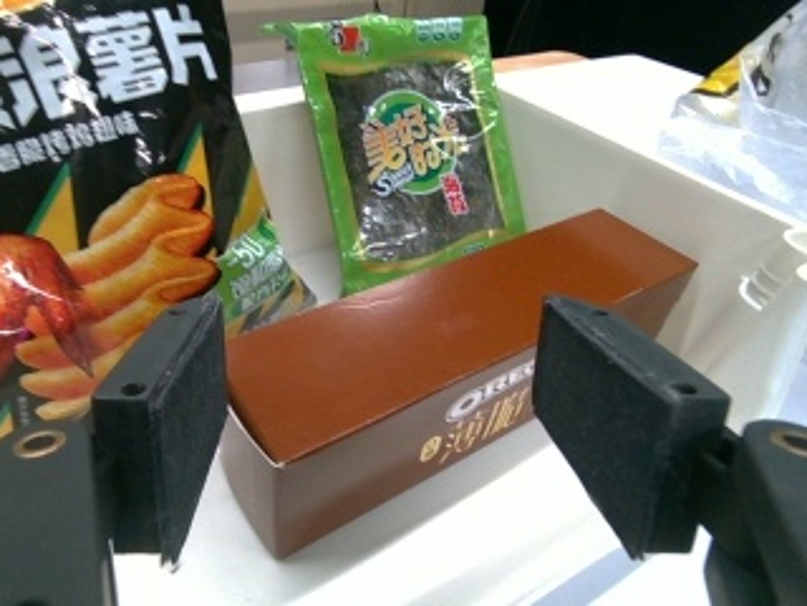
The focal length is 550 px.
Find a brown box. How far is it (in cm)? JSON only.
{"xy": [379, 385], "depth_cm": 15.7}
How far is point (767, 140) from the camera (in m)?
0.222
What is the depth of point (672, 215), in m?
0.221
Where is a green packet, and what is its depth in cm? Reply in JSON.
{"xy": [397, 71], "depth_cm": 25.7}
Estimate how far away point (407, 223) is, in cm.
25.4
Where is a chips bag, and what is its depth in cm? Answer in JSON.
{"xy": [29, 190], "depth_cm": 15.7}
